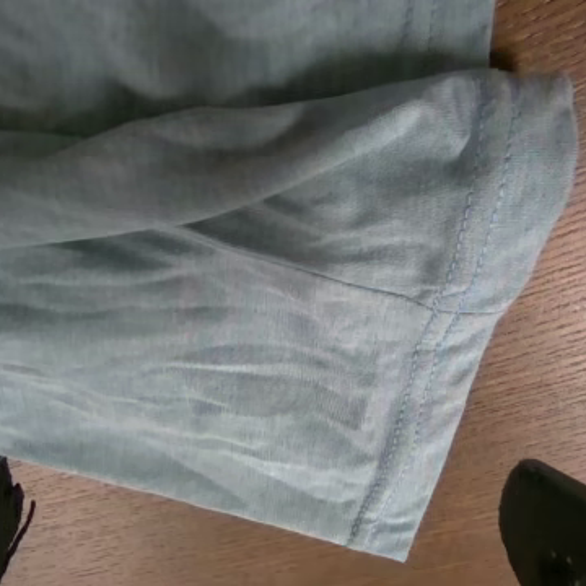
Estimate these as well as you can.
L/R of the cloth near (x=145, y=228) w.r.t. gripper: Left.
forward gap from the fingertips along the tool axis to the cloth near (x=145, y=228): 0.08 metres.
